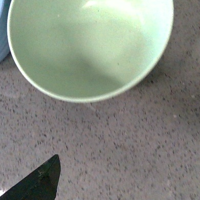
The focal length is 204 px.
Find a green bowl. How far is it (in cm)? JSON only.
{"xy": [89, 40], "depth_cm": 21.7}
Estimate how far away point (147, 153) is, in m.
0.199
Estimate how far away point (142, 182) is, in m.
0.198
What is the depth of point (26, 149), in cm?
21.8
